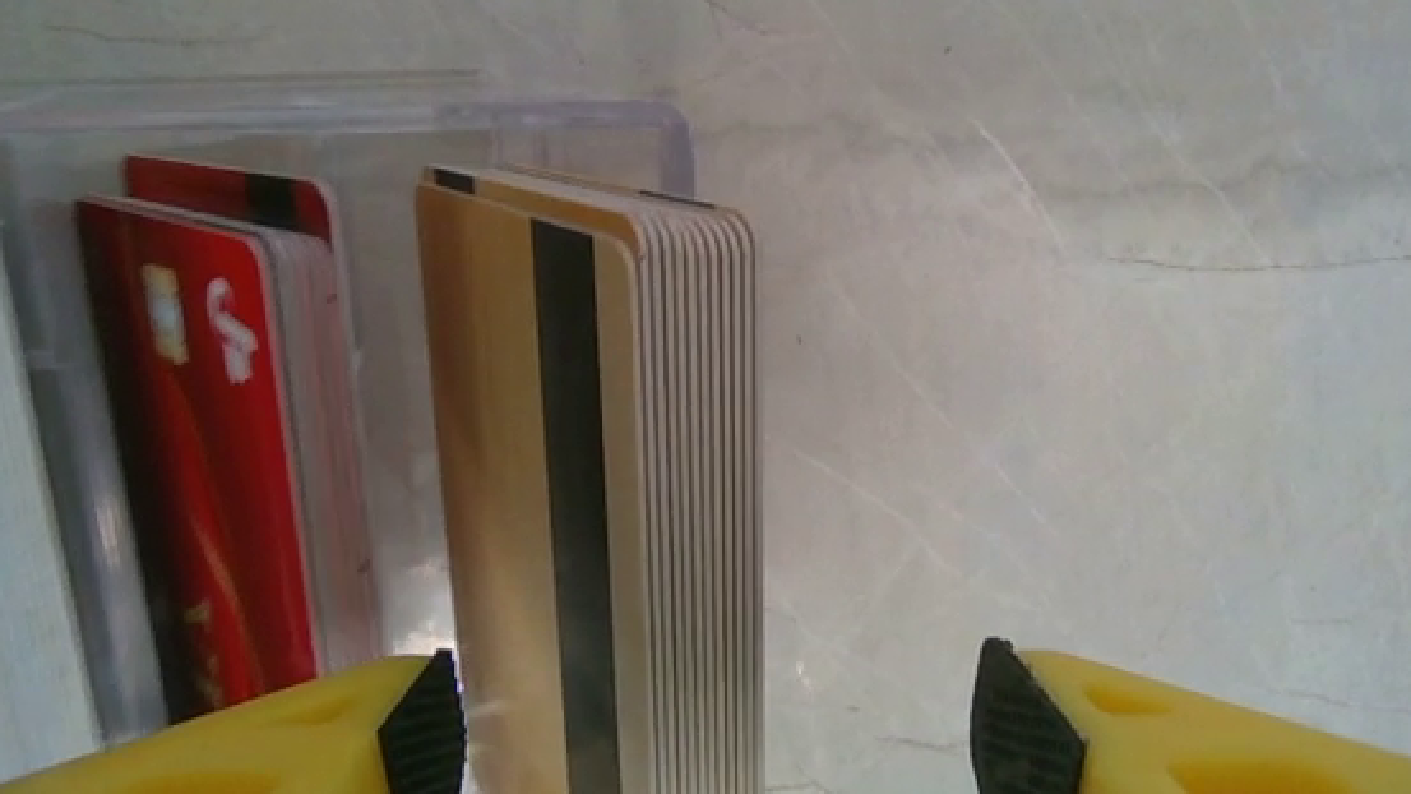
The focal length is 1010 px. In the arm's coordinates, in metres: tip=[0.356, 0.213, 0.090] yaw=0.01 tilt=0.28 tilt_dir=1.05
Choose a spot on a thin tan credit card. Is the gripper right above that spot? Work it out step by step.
Thin tan credit card: pixel (588, 305)
Where the gripper would land: (718, 706)
Offset right in the picture ≈ -0.011 m
Offset up in the picture ≈ 0.038 m
Picture right, in the arm's axes = (cos(yaw), sin(yaw)) = (cos(0.01), sin(0.01)) = (1.000, 0.010)
Picture up, in the arm's axes = (-sin(yaw), cos(yaw)) = (-0.010, 1.000)
Move = offset right × picture right + offset up × picture up = -0.011 × (1.000, 0.010) + 0.038 × (-0.010, 1.000) = (-0.011, 0.038) m
Goal = tip + move = (0.356, 0.213) + (-0.011, 0.038) = (0.345, 0.251) m
Length of the move = √((-0.011)² + 0.038²) = 0.040 m
Lined up (within 0.02 m)? 0.040 ≥ 0.02, so no
